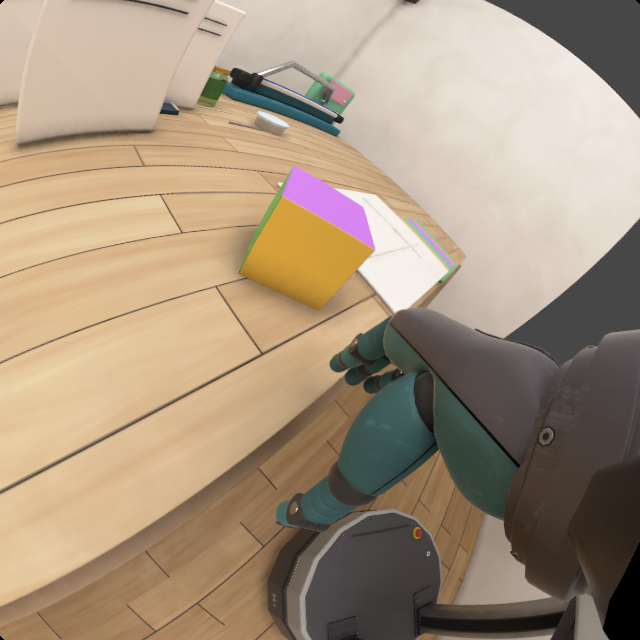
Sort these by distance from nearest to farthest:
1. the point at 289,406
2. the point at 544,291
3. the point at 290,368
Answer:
the point at 289,406
the point at 290,368
the point at 544,291

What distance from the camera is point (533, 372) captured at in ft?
0.16

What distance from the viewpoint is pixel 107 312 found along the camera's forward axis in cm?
16.4

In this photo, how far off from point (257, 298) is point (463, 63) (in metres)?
2.25

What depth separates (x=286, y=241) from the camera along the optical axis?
0.24m

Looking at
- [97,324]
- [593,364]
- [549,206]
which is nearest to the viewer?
[593,364]

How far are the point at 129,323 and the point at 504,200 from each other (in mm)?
1959

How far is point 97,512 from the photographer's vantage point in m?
0.09

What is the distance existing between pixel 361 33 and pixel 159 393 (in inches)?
104.50

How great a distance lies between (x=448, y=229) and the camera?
1657mm

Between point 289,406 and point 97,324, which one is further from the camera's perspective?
point 289,406

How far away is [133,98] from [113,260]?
1.079 feet

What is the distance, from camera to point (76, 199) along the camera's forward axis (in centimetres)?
19.0

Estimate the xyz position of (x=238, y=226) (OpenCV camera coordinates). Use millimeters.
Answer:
(-103, -118, 317)

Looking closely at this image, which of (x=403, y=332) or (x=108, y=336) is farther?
(x=108, y=336)

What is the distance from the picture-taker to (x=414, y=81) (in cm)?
136.0

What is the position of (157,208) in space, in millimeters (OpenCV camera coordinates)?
(-187, -128, 254)

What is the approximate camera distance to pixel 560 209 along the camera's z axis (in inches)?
44.84

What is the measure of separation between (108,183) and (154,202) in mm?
74

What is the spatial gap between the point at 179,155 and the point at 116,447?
16.76 inches

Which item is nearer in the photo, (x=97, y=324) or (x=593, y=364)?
(x=593, y=364)

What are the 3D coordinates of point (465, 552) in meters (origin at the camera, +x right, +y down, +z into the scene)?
(0.851, 1.360, 1.002)

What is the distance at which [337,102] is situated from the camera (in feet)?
4.26
